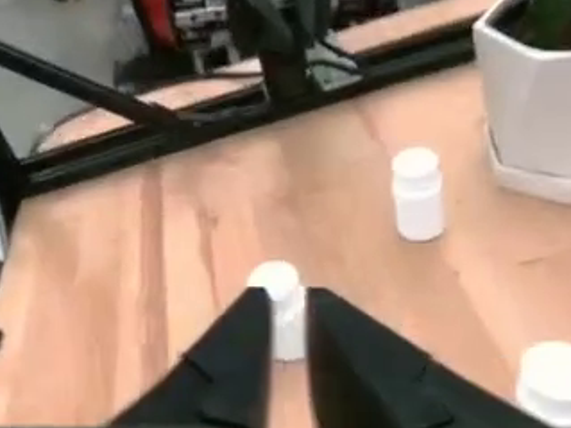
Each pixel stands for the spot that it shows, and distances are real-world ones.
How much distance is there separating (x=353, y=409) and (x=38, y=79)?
62.7 centimetres

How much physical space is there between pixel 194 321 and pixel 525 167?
302 millimetres

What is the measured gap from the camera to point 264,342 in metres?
0.082

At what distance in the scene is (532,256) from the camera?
46.3cm

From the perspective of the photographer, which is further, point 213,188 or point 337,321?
point 213,188

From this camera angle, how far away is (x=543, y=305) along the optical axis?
0.428 meters

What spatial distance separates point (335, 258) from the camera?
1.657ft

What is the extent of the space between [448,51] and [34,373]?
22.16 inches

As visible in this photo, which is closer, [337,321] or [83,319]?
[337,321]

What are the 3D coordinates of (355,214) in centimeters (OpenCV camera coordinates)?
(6.2, 0.0, 54.3)

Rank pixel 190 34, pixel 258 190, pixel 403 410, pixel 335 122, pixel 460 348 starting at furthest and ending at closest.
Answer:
pixel 335 122, pixel 258 190, pixel 190 34, pixel 460 348, pixel 403 410

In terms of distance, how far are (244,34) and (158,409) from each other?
1.425 ft

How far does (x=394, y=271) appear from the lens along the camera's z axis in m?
0.481

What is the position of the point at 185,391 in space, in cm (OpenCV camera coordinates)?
(-1.1, 2.0, 6.5)

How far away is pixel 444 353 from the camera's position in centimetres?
41.5

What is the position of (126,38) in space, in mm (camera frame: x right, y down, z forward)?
(-830, -911, 2932)

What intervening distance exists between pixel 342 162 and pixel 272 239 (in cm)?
12.3

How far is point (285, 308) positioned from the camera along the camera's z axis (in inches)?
15.87

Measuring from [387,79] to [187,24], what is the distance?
0.300 meters

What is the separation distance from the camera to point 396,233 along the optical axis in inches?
20.15

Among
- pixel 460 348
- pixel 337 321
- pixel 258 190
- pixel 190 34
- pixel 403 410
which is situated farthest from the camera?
pixel 258 190

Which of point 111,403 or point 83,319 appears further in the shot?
point 83,319

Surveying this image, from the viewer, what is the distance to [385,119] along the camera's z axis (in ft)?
2.130
